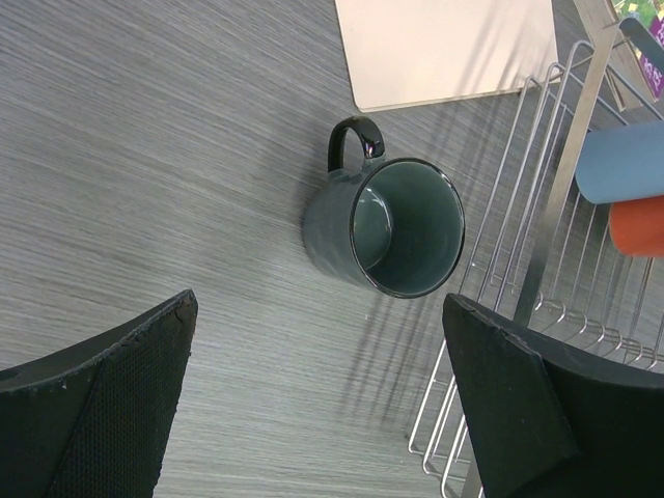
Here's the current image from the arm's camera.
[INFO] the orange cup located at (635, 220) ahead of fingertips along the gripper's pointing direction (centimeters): 21
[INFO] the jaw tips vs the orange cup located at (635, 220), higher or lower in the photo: lower
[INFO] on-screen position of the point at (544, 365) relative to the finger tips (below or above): below
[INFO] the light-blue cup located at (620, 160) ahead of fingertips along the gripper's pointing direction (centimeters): 22
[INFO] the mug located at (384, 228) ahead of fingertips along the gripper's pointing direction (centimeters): 15
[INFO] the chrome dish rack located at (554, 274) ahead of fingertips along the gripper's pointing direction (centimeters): 19
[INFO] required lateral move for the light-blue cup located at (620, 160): right
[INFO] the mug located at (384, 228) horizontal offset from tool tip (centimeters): 5 right
